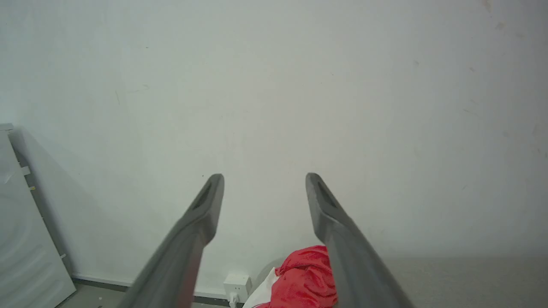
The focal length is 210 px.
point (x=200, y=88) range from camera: 58.0 cm.
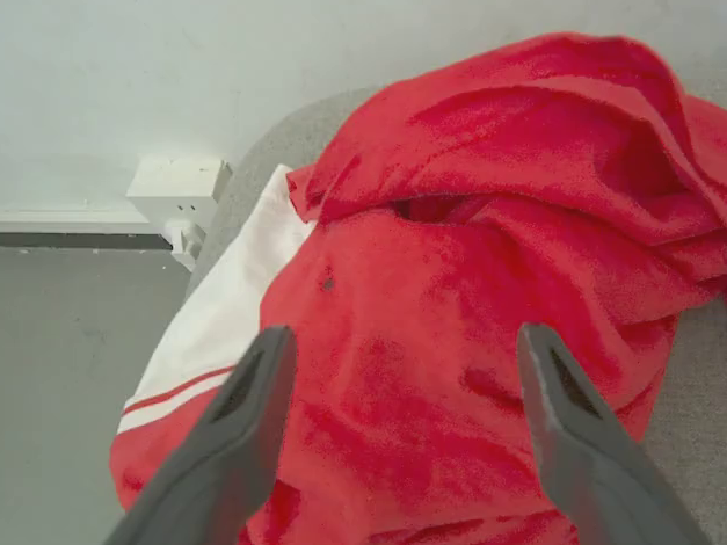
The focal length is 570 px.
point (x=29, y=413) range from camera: 73.8 cm.
